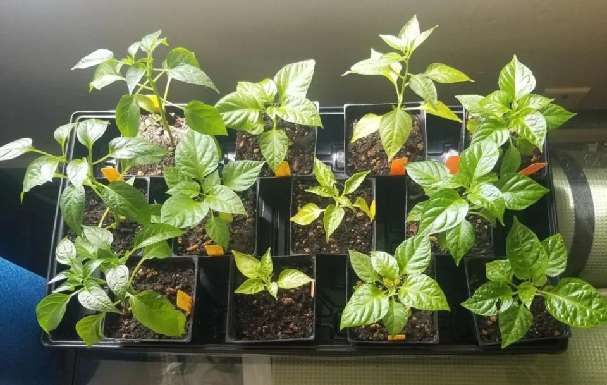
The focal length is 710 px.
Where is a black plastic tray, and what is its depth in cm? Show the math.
Pixel: (327, 270)
Opposite edges: (50, 274), (554, 232)
Size in pixels = sqrt((554 - 50)^2 + (274 - 232)^2) = 506 px
True size: about 54.0 cm
Depth = focal length * true size / size in pixels = 710 * 54.0 / 506 = 75.8 cm
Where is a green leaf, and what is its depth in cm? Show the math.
Pixel: (525, 251)
Opposite edges: (514, 217), (533, 276)
Size in pixels = sqrt((533 - 514)^2 + (276 - 217)^2) = 62 px
True size: about 5.7 cm
Depth = focal length * true size / size in pixels = 710 * 5.7 / 62 = 65.3 cm
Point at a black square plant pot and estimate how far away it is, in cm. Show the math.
Pixel: (480, 279)
Opposite edges: (464, 262), (565, 339)
Size in pixels = sqrt((565 - 464)^2 + (339 - 262)^2) = 127 px
True size: about 12.9 cm
Depth = focal length * true size / size in pixels = 710 * 12.9 / 127 = 72.1 cm
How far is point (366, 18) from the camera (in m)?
0.857
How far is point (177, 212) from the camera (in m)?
0.635
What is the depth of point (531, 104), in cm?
65.6
